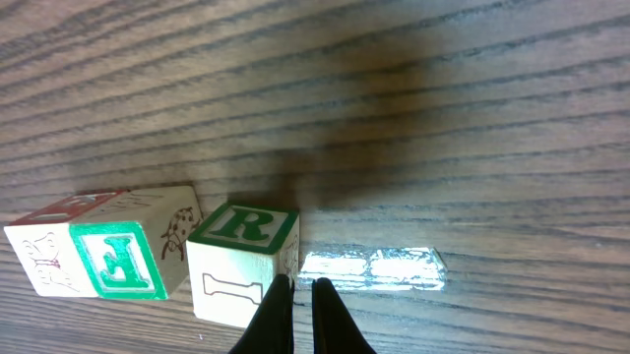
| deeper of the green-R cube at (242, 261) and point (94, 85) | point (94, 85) |
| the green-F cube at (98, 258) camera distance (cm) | 11 |
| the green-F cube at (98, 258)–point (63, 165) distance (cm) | 6 |
